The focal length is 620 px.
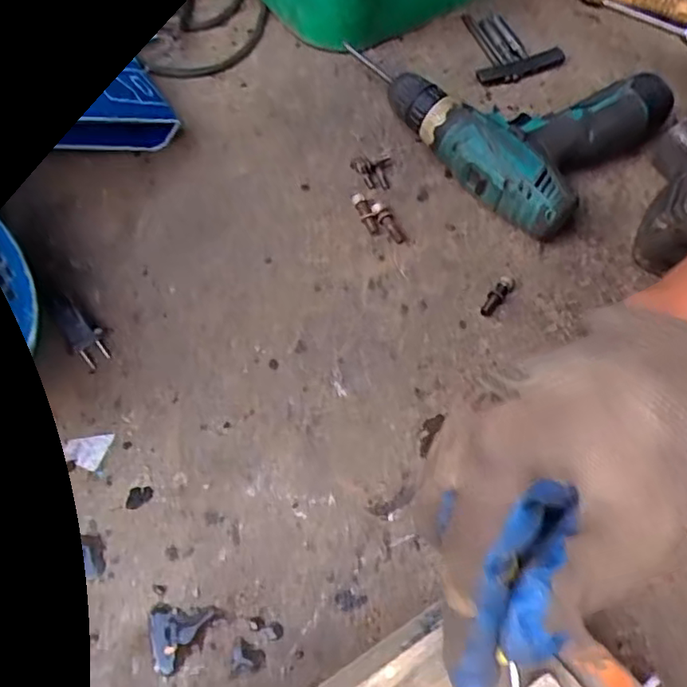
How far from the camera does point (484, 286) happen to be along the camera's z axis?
0.50 metres

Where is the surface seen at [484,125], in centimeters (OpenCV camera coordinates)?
(11.5, -17.8, 50.7)

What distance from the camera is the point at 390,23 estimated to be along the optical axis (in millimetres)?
623

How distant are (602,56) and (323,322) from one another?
420mm

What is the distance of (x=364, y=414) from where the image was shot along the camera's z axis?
44.0 cm

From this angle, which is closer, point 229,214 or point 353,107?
point 229,214

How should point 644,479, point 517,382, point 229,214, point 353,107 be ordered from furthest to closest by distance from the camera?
1. point 353,107
2. point 229,214
3. point 517,382
4. point 644,479

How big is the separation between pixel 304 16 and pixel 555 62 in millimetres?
257

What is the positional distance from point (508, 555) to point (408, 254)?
33.7cm

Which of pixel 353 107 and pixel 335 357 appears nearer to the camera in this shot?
pixel 335 357

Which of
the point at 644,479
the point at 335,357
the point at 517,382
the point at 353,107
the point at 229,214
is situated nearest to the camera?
the point at 644,479

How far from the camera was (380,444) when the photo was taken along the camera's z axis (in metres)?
0.43

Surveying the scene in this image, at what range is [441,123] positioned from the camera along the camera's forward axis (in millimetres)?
520

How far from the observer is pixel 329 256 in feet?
1.66

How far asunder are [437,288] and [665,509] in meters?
0.32

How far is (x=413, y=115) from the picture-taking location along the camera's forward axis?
0.53 metres

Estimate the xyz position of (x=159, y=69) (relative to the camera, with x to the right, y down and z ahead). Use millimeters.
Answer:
(-172, -257, 583)

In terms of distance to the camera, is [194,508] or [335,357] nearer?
[194,508]

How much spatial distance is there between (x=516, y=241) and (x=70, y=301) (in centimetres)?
35.3

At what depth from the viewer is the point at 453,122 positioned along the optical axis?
0.51 m

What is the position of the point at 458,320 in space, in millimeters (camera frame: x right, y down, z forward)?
(89, -18, 482)

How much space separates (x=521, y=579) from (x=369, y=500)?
213 mm

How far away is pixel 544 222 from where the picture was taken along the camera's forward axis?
1.586ft
